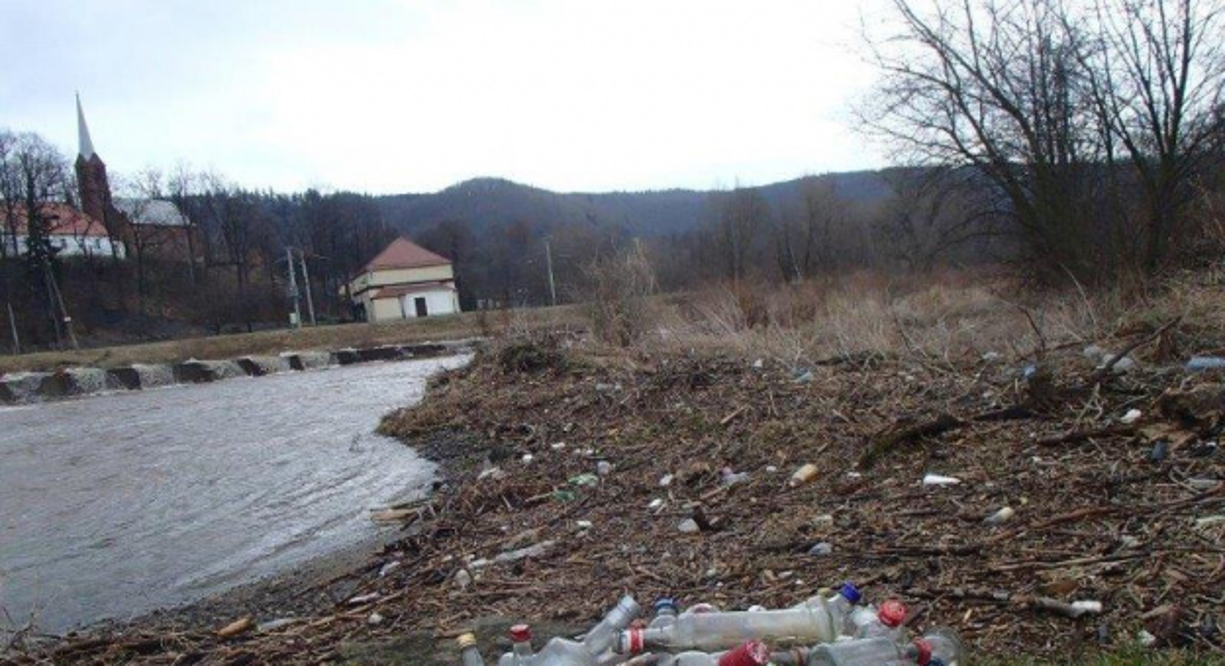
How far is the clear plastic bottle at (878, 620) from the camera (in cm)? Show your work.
Edge pixels: (849, 620), (907, 616)
True span ≈ 17.5 cm
Span in the image = √((907 − 849)² + (620 − 616)²) = 58 px
Focal length ≈ 820 px
Depth = focal length × true span / span in the image = 820 × 17.5 / 58 = 247.4 cm
